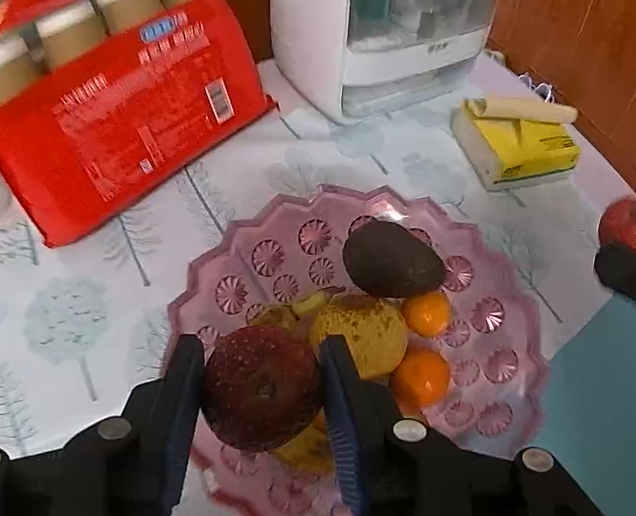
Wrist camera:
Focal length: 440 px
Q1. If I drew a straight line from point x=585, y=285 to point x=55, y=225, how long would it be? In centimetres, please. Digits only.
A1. 53.8

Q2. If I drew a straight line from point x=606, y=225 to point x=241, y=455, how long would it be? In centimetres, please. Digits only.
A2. 24.6

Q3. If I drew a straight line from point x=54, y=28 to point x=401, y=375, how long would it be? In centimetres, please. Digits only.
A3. 39.8

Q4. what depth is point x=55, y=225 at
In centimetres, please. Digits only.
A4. 34.7

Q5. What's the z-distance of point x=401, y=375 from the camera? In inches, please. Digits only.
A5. 12.3

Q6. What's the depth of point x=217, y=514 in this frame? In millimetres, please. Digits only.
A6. 276

